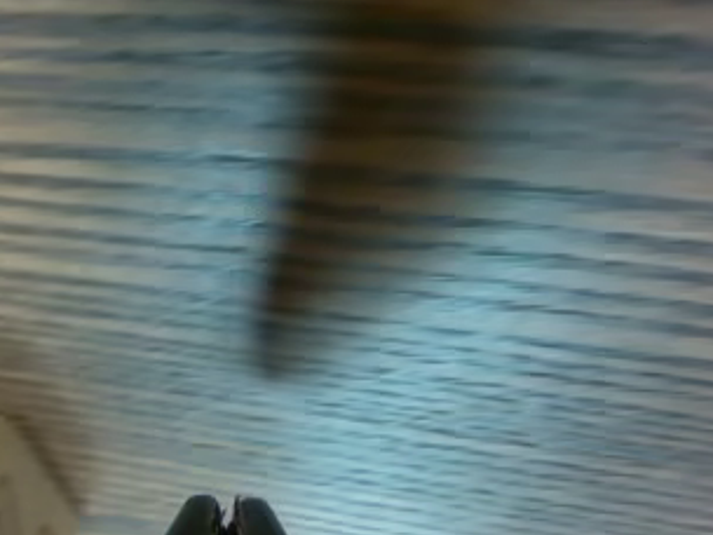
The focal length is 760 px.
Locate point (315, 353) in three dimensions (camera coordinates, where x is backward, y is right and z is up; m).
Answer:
(-0.101, -0.006, -0.011)

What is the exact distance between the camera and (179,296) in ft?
0.32

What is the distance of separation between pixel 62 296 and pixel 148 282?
1.4 centimetres

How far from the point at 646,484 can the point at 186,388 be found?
0.06 m

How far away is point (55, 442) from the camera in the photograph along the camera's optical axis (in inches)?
4.71

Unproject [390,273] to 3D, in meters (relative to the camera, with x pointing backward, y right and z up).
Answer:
(-0.091, 0.004, -0.001)

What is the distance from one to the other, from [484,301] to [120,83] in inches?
1.90

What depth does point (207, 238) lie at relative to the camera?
90 mm

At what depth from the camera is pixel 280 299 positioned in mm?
95

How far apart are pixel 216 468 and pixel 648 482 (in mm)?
61

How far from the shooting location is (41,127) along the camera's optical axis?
3.24 inches

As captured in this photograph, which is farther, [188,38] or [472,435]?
[472,435]

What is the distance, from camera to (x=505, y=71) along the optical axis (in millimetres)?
75

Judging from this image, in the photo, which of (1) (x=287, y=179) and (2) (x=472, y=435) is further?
(2) (x=472, y=435)

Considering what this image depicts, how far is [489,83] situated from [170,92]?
32mm

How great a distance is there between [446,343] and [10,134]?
58 millimetres

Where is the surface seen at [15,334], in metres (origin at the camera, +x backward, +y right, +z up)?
(-0.104, -0.050, -0.010)

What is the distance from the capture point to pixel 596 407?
10.2cm

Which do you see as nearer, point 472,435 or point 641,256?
point 641,256

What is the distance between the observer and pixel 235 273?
94 mm

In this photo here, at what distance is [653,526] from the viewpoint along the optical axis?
0.12 metres
